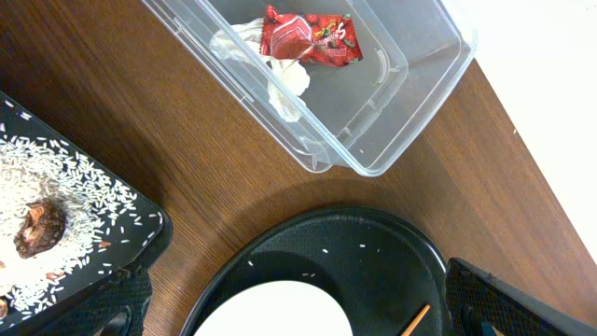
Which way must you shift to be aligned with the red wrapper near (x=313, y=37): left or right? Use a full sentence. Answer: The side of the gripper that the red wrapper near (x=313, y=37) is on is the right.
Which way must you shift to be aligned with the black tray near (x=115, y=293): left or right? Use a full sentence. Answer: The side of the gripper that the black tray near (x=115, y=293) is on is the left.
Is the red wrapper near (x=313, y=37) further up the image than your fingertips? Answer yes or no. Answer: Yes.
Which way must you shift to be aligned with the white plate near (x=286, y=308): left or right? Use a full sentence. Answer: The side of the gripper that the white plate near (x=286, y=308) is on is the left.
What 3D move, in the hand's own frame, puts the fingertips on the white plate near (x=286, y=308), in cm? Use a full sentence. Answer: In the end effector's own frame, reaching the white plate near (x=286, y=308) takes a move of 1.4 centimeters to the left, 20.5 centimeters down and 15.4 centimeters forward.
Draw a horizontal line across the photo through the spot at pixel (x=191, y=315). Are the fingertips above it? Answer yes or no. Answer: Yes.
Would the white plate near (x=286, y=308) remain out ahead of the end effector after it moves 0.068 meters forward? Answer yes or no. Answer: Yes
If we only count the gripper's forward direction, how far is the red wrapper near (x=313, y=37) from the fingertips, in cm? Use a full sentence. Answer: The approach depth from the fingertips to the red wrapper near (x=313, y=37) is about 26.5 centimeters.
